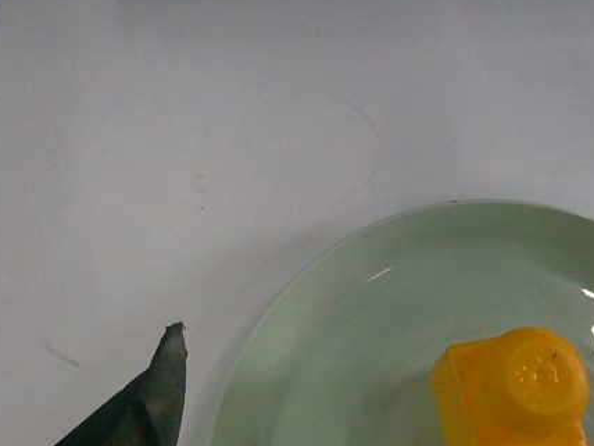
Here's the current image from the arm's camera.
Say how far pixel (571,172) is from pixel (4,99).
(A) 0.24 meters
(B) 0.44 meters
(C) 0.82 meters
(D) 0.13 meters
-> (A)
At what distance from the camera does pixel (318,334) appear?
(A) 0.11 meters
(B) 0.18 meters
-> (B)
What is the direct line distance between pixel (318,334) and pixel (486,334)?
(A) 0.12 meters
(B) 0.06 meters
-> (B)
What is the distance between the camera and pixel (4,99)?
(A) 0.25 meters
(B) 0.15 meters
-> (A)
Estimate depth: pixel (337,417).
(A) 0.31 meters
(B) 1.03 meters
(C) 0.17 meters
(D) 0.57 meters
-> (C)
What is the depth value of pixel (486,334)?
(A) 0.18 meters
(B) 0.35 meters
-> (A)
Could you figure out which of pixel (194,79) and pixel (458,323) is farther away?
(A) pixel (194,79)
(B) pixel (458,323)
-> (A)
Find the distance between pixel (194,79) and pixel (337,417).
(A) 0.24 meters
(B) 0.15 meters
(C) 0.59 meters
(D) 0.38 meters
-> (B)
